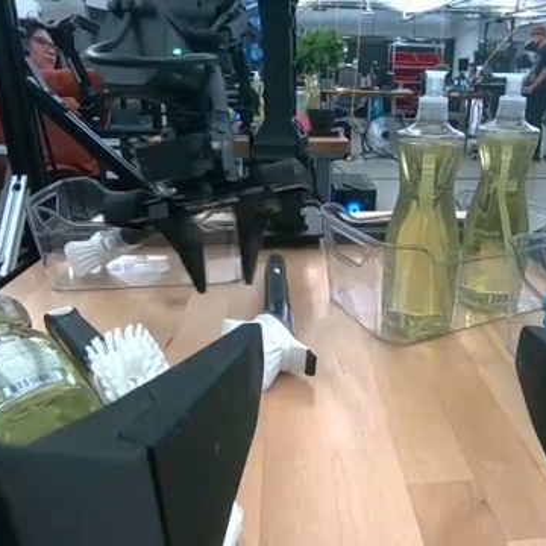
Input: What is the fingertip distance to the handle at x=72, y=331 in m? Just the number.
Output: 0.365
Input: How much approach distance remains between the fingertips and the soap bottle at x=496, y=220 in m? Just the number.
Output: 0.414
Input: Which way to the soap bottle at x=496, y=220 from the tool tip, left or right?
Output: right
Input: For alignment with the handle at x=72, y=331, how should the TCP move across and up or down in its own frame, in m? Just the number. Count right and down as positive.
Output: [-0.229, 0.125]
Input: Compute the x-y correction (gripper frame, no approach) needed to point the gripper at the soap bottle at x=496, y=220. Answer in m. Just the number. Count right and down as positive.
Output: [0.151, 0.074]
